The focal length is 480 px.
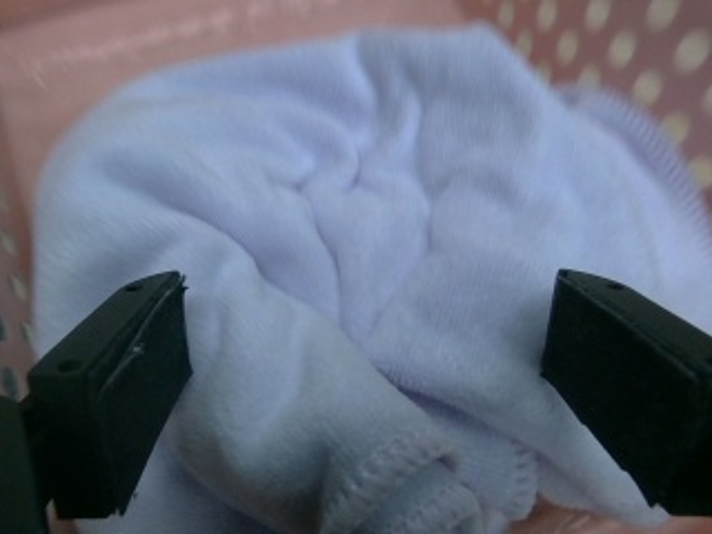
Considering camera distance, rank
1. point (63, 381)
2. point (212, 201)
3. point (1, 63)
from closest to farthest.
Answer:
point (63, 381)
point (212, 201)
point (1, 63)

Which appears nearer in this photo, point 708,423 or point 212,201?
point 708,423

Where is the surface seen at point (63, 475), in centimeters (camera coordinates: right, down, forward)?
(-4.0, 2.8, 6.3)

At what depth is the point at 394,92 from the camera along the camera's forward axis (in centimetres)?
16.9

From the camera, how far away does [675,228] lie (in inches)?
5.43

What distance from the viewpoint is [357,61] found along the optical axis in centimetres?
17.1

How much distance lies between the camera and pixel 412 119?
0.547 ft

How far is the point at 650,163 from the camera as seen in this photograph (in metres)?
0.153

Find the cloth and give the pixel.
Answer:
[383,223]

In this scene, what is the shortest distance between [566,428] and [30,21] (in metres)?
0.234

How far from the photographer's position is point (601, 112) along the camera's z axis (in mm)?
163

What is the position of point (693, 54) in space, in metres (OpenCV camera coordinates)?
(0.096, -0.061, 0.145)

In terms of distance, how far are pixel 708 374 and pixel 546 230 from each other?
0.190 feet

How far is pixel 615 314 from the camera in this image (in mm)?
79

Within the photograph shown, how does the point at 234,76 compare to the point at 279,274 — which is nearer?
the point at 279,274

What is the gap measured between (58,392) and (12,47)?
0.187 metres

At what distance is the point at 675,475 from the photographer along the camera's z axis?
6.9 cm
